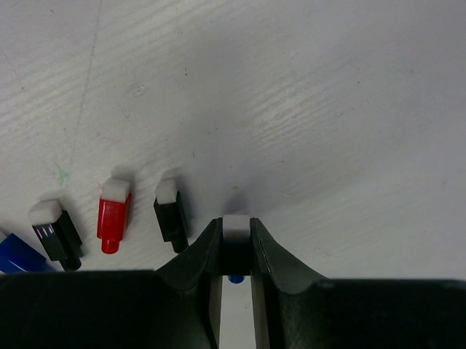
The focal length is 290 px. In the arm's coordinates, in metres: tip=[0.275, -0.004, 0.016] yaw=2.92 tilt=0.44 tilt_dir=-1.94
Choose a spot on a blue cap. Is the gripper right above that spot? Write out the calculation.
Blue cap: pixel (18, 257)
Spot straight below the gripper: (236, 213)
Error right in the image ≈ -0.115 m
Error up in the image ≈ -0.021 m
Image right, in the arm's axes = (cos(yaw), sin(yaw)) = (cos(2.92), sin(2.92)) = (-0.976, 0.220)
Image up, in the arm's axes = (-sin(yaw), cos(yaw)) = (-0.220, -0.976)
Move = error right × image right + error up × image up = -0.115 × (-0.976, 0.220) + (-0.021) × (-0.220, -0.976) = (0.117, -0.005) m
New position = tip + move = (0.275, -0.004) + (0.117, -0.005) = (0.392, -0.009) m
Length of the move = √(0.117² + (-0.005)²) = 0.117 m
Lined up (within 0.02 m)? 0.117 ≥ 0.02, so no
